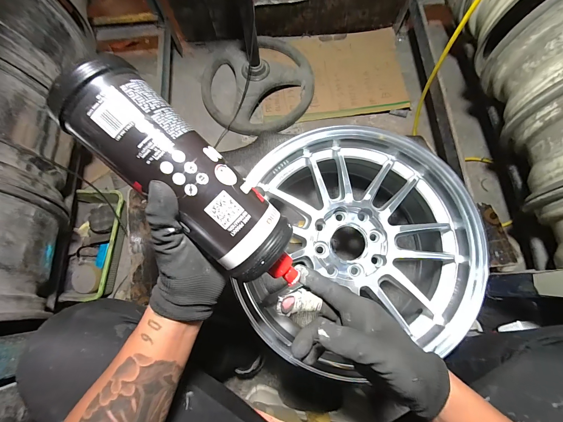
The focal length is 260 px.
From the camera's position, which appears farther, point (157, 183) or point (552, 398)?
point (552, 398)

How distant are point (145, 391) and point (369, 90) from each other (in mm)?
1044

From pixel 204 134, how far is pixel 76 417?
869 millimetres

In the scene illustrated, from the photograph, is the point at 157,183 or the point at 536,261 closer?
the point at 157,183

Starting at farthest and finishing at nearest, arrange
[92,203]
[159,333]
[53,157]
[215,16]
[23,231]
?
[215,16] > [92,203] > [53,157] > [23,231] > [159,333]

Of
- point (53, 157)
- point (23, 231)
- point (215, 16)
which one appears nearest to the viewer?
point (23, 231)

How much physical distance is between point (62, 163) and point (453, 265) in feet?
2.913

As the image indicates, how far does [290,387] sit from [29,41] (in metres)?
1.012

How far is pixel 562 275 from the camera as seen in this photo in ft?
1.460

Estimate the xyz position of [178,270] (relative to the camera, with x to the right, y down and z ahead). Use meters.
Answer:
(-0.095, 0.054, 0.238)

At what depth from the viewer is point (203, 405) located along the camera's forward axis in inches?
13.69

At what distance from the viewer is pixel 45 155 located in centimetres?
60.4

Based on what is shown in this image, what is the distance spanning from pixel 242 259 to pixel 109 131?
0.493ft

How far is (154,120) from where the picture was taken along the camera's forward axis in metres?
0.214

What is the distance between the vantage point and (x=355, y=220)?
0.468 metres

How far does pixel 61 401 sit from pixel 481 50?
1.064 metres

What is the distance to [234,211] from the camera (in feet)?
0.755

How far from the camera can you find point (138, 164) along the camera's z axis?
0.214 metres

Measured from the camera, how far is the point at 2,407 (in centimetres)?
28.9

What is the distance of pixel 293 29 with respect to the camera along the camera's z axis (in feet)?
3.337

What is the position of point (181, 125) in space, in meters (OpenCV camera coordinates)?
(-0.088, -0.076, 0.231)

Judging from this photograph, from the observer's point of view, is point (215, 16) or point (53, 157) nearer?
point (53, 157)

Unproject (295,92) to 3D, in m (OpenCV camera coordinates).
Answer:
(0.051, -0.442, 0.965)
